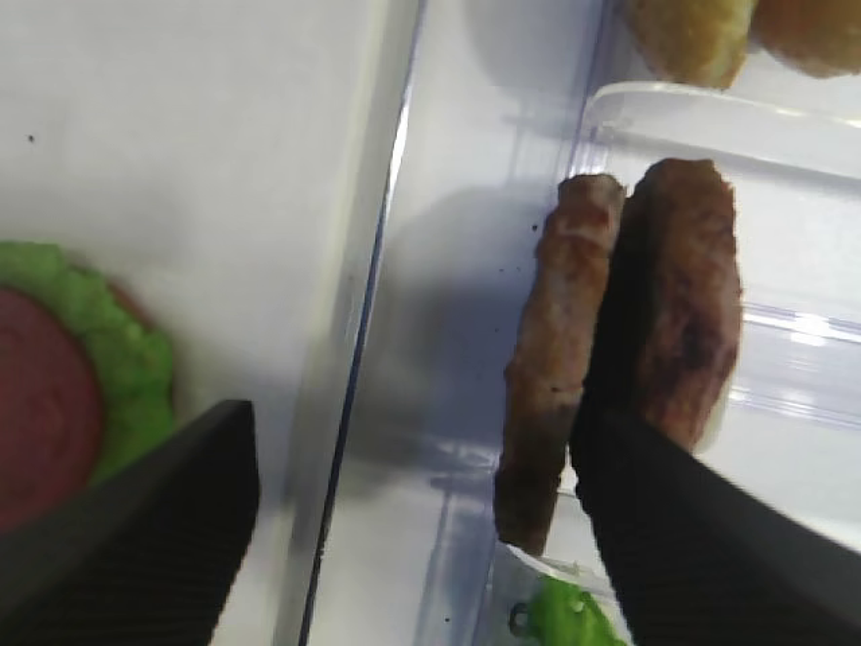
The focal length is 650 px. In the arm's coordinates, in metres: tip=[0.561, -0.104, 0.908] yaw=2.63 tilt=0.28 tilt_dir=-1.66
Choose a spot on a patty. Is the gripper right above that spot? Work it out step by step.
Patty: pixel (49, 386)
Where the gripper would land: (465, 343)
Error right in the image ≈ -0.124 m
Error up in the image ≈ -0.011 m
Image right, in the arm's axes = (cos(yaw), sin(yaw)) = (cos(2.63), sin(2.63)) = (-0.872, 0.490)
Image up, in the arm's axes = (-sin(yaw), cos(yaw)) = (-0.490, -0.872)
Move = error right × image right + error up × image up = -0.124 × (-0.872, 0.490) + (-0.011) × (-0.490, -0.872) = (0.114, -0.051) m
New position = tip + move = (0.561, -0.104) + (0.114, -0.051) = (0.675, -0.155) m
Distance to move = √(0.114² + (-0.051)²) = 0.125 m
Lined up (within 0.02 m)? 0.125 ≥ 0.02, so no
